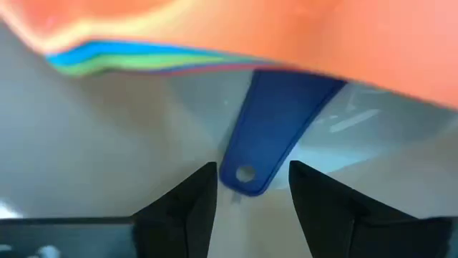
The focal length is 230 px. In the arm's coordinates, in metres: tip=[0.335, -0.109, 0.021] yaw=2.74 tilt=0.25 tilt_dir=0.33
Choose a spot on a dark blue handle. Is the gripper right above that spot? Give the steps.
Dark blue handle: pixel (275, 122)
Spot straight below the gripper: (257, 145)
Error right in the image ~ 0.009 m
Error up in the image ~ 0.014 m
Image right, in the arm's axes = (cos(yaw), sin(yaw)) = (cos(2.74), sin(2.74)) = (-0.920, 0.391)
Image up, in the arm's axes = (-sin(yaw), cos(yaw)) = (-0.391, -0.920)
Move = error right * image right + error up * image up = 0.009 * (-0.920, 0.391) + 0.014 * (-0.391, -0.920) = (-0.014, -0.009) m
Goal = tip + move = (0.335, -0.109) + (-0.014, -0.009) = (0.321, -0.118) m
Distance to move = sqrt((-0.014)**2 + (-0.009)**2) = 0.017 m
Lined up (within 0.02 m)? 0.017 < 0.02, so yes
